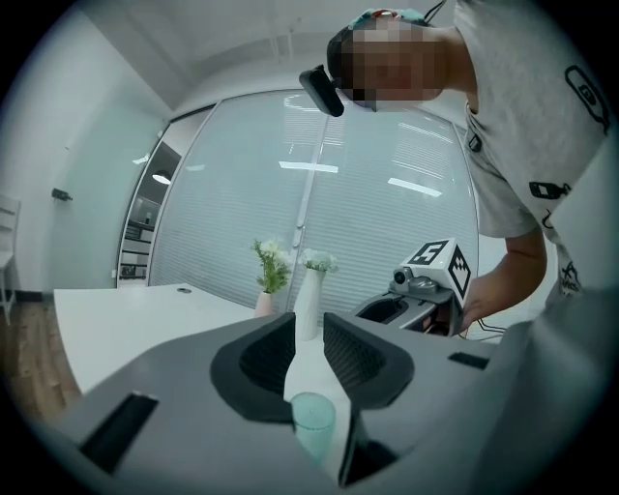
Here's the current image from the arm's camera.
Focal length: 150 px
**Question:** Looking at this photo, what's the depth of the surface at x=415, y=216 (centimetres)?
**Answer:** 63.8 centimetres

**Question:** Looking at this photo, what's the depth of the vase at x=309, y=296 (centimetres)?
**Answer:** 46.9 centimetres

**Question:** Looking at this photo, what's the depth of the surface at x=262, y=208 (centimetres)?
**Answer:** 71.0 centimetres

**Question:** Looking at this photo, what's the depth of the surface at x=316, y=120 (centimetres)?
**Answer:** 77.1 centimetres

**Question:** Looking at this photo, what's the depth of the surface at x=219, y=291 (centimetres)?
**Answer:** 66.7 centimetres

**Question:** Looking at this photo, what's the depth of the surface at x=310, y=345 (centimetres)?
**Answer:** 40.9 centimetres

